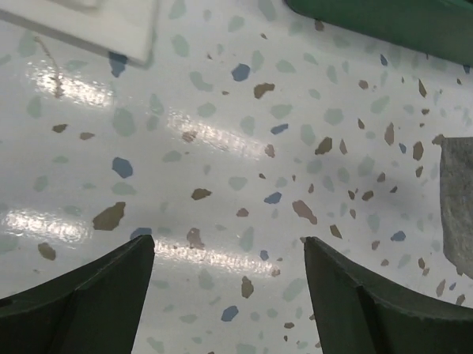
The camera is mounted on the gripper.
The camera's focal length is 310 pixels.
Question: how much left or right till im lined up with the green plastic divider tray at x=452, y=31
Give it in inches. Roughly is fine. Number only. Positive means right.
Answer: +7

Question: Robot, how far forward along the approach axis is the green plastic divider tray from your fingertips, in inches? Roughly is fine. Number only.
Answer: 6

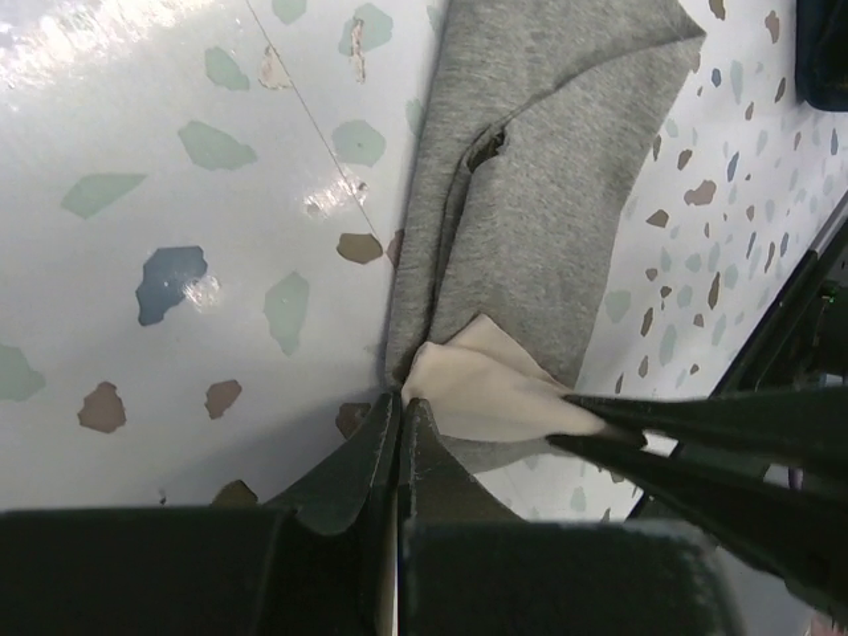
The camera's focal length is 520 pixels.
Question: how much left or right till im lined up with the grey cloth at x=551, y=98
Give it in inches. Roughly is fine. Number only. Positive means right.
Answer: +2

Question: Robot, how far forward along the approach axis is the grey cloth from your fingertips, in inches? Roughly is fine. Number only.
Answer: 3

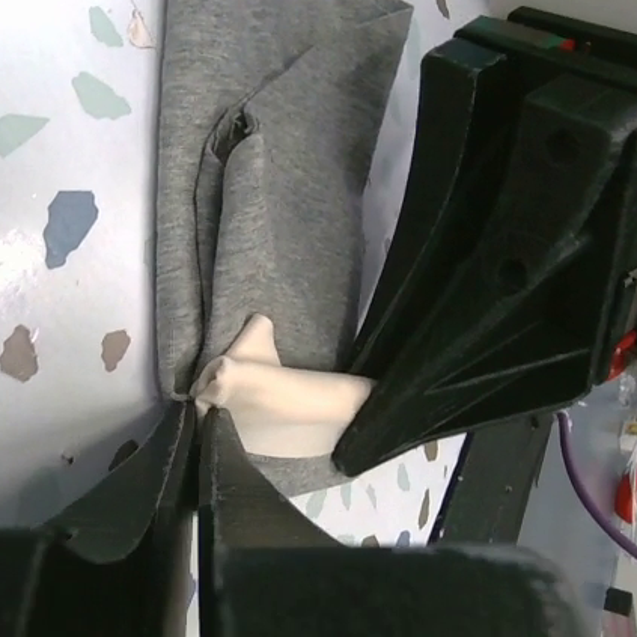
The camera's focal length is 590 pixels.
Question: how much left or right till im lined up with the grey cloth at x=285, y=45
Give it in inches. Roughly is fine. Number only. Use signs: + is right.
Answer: +1

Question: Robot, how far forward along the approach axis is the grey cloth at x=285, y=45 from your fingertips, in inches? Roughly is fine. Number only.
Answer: 4

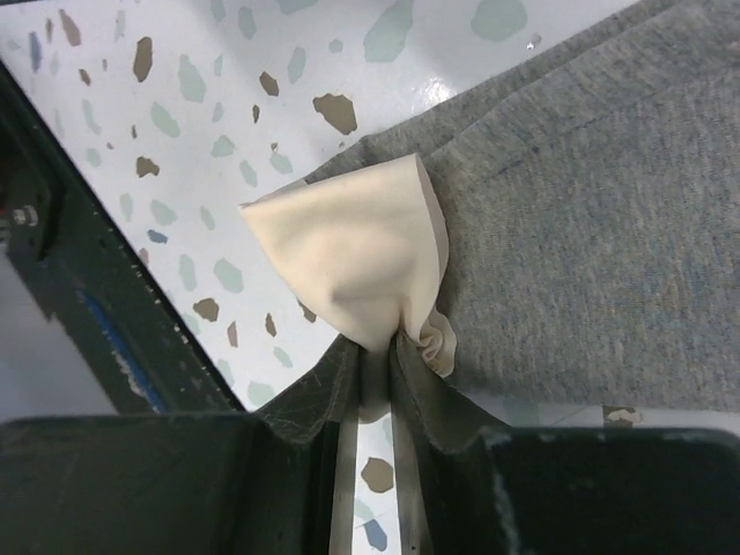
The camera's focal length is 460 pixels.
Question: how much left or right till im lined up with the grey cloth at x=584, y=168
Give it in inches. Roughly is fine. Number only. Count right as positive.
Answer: +2

